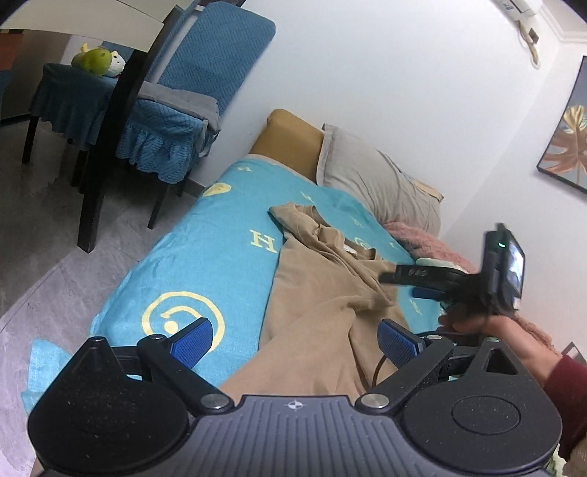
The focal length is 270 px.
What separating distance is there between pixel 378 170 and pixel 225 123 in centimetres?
69.4

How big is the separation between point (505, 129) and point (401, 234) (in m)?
0.984

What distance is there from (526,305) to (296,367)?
1.051 m

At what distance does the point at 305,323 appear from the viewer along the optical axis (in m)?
0.281

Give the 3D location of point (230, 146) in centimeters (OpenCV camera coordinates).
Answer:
(-29.6, -49.3, 114.0)

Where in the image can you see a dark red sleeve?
(565,396)

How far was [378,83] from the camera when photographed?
1.012m

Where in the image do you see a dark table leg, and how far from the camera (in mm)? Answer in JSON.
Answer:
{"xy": [106, 147], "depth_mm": 501}

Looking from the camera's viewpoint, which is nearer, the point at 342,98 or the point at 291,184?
the point at 291,184

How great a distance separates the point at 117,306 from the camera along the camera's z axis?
20.8 cm

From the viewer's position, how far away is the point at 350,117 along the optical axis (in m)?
1.089

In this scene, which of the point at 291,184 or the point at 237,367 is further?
the point at 291,184

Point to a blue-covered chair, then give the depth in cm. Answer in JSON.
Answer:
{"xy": [176, 121], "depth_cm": 70.0}

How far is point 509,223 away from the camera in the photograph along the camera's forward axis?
3.292ft

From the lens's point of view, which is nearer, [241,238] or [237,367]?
[237,367]

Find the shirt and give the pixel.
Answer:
(323, 305)

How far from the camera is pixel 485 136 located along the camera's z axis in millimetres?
1112

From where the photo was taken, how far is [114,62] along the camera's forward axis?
66.5 cm

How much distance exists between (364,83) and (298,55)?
318mm

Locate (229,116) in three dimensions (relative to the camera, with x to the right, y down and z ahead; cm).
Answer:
(-29.7, -62.3, 107.8)

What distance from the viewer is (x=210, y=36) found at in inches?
33.14
